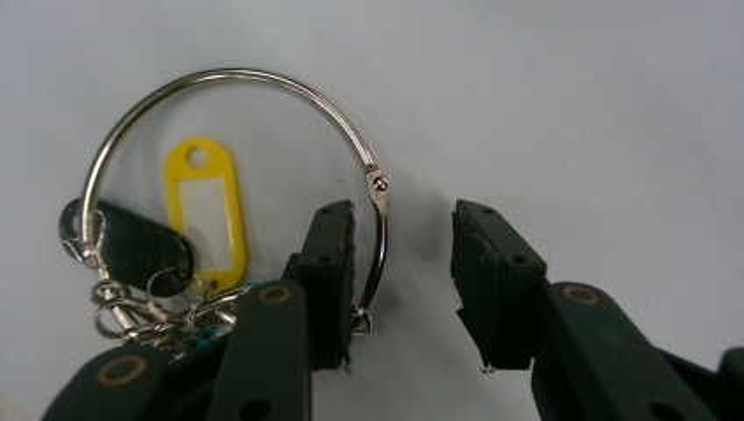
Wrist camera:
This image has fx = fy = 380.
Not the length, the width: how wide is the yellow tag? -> 2.2 centimetres
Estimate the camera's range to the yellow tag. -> 11.9 centimetres
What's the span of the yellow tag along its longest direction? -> 4.4 centimetres
